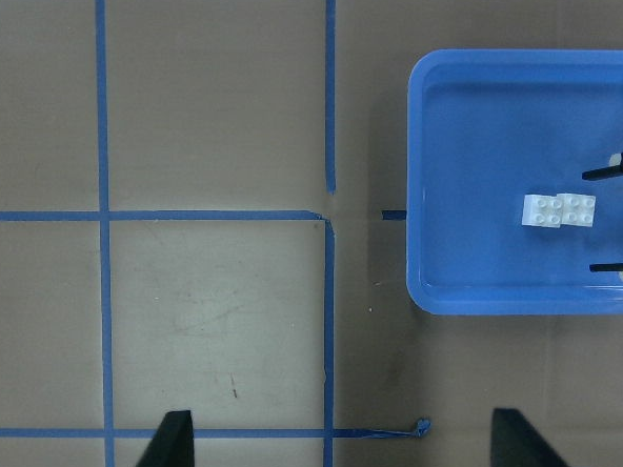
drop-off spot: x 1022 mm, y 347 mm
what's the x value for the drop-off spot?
the x value is 1022 mm.
What is the depth value of the surface at column 167, row 263? Answer in millimeters.
519 millimetres
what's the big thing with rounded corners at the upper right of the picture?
it's a shallow blue tray.
Checking: how far is the tray at column 473, row 132 from my camera right now? Answer in millimeters.
517 millimetres
Which lies at a shorter distance from the camera: the surface at column 500, row 454 or the surface at column 264, row 127?
the surface at column 500, row 454
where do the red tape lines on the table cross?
the tape lines are blue, not red
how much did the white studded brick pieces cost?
there's no way to tell the price from this photo.
